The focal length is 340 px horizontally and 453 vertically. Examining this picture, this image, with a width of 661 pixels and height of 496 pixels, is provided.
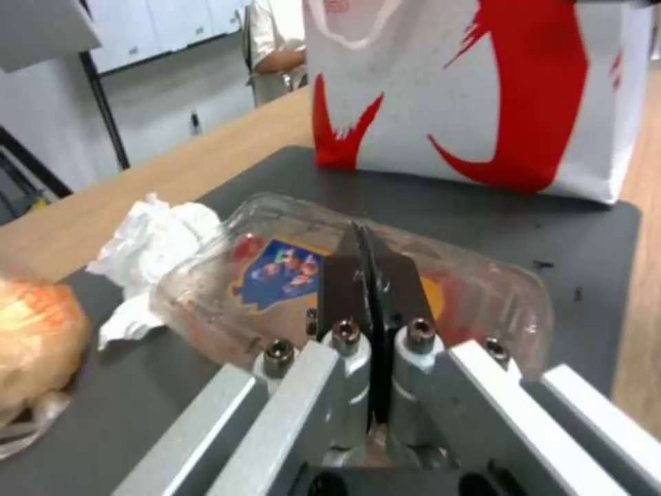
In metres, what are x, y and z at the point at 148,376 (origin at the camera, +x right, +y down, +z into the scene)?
(-0.113, 0.059, 0.206)

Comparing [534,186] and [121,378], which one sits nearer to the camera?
[121,378]

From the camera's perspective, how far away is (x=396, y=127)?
0.981 feet

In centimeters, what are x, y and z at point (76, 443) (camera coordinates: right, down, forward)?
(-13.7, 7.9, 17.9)

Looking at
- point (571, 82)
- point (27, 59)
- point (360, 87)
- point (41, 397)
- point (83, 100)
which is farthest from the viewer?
point (83, 100)

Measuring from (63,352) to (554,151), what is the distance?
1.123 feet

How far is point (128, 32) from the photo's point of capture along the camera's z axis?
7.143ft

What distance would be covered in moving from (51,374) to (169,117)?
9.124ft

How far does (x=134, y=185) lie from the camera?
1.635 feet

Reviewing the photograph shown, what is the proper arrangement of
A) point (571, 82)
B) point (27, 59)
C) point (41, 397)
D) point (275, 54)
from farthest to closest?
point (275, 54)
point (27, 59)
point (571, 82)
point (41, 397)

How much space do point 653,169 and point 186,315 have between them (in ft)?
1.251

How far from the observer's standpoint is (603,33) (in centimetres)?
21.0

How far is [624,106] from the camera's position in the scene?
235 millimetres

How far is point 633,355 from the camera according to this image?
0.165 meters

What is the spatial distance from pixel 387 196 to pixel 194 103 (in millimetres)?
2797

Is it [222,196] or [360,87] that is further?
[222,196]

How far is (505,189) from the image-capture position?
0.295 metres

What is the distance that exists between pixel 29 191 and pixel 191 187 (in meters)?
2.222

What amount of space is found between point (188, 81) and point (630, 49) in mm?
2916

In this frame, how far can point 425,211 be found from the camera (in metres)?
0.293

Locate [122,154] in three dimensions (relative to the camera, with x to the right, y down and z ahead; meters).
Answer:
(-1.144, -0.393, 1.831)

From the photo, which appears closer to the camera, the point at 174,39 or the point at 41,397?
the point at 41,397

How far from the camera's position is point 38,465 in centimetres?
17.3
